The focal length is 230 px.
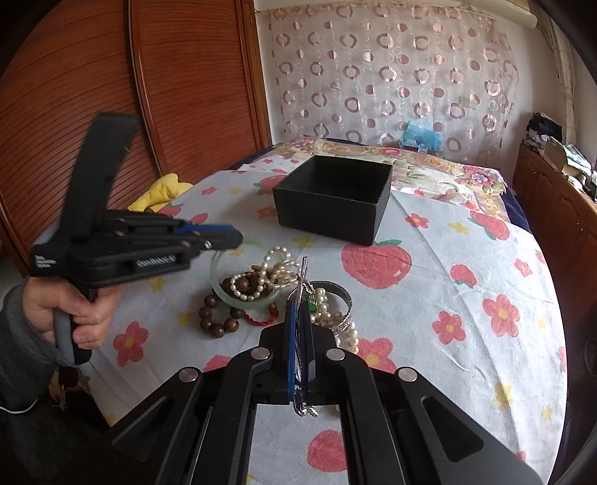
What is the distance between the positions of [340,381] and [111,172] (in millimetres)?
152

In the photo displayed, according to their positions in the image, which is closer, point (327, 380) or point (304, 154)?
point (327, 380)

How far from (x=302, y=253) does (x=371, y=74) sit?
2.028m

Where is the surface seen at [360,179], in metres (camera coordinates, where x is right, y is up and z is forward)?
(0.096, 0.110, 0.329)

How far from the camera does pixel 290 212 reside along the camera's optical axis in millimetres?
284

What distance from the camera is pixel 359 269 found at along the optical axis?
236mm

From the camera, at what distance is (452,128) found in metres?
1.428

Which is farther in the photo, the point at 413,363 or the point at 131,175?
the point at 131,175

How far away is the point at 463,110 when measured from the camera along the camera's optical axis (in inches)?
49.57

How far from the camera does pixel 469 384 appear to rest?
12.4 cm

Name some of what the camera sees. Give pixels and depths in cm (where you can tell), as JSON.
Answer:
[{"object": "yellow plush toy", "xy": [164, 190], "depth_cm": 60.7}, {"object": "silver bangle", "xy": [343, 295]}, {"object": "wooden wardrobe", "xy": [112, 93]}, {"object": "thin silver chain", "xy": [302, 275]}, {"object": "pale green jade bangle", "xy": [217, 287]}]

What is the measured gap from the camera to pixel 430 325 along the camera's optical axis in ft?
0.572

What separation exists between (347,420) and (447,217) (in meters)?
0.332

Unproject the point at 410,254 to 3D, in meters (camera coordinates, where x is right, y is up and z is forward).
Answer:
(0.130, -0.003, 0.243)

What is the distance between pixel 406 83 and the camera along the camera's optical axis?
4.540ft

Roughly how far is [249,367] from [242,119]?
1.396 m

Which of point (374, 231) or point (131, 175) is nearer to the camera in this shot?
point (374, 231)

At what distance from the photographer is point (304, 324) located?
0.329 feet
